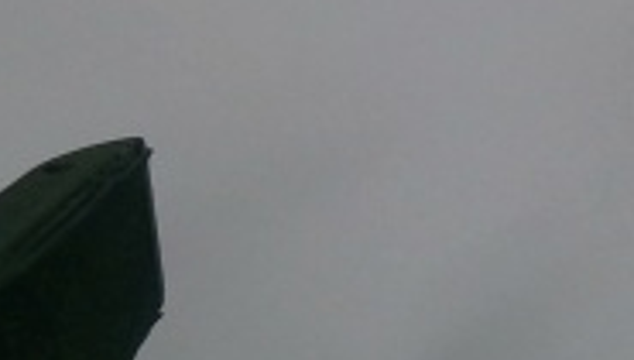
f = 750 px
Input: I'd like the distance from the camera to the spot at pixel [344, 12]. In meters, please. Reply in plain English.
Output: From where the picture was taken, the spot at pixel [344, 12] is about 0.254 meters away.
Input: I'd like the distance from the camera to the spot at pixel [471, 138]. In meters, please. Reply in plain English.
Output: From where the picture was taken, the spot at pixel [471, 138] is about 0.212 meters away.
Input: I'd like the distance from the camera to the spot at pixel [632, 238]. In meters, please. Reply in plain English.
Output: From where the picture was taken, the spot at pixel [632, 238] is about 0.188 meters away.
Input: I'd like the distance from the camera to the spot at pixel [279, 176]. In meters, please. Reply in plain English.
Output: From where the picture was taken, the spot at pixel [279, 176] is about 0.202 meters away.
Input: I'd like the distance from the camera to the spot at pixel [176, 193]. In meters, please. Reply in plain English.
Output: From where the picture was taken, the spot at pixel [176, 193] is about 0.197 meters away.
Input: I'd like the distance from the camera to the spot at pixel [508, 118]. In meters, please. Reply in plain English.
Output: From where the picture was taken, the spot at pixel [508, 118] is about 0.219 meters away.
